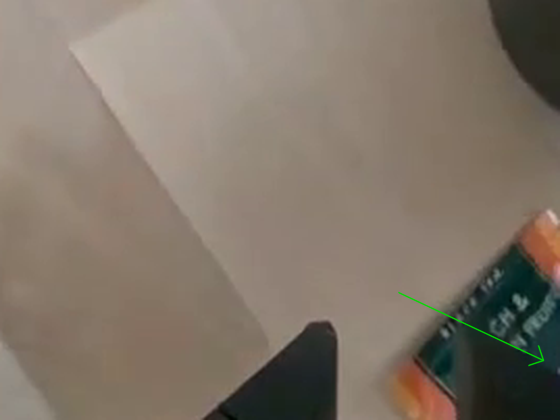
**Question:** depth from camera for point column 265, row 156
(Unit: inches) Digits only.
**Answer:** 6.6

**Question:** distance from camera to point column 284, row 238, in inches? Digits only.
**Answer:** 6.4

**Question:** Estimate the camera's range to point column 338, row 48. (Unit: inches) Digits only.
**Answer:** 6.9

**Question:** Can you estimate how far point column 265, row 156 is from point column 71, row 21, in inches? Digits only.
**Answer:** 2.1

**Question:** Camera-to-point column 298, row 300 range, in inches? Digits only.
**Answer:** 6.4

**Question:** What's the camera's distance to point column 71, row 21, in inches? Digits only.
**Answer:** 6.5

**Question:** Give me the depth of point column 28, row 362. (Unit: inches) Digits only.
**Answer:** 5.8

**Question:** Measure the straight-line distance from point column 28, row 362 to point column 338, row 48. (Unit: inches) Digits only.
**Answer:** 4.1

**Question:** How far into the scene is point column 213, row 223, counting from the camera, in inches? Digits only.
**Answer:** 6.4

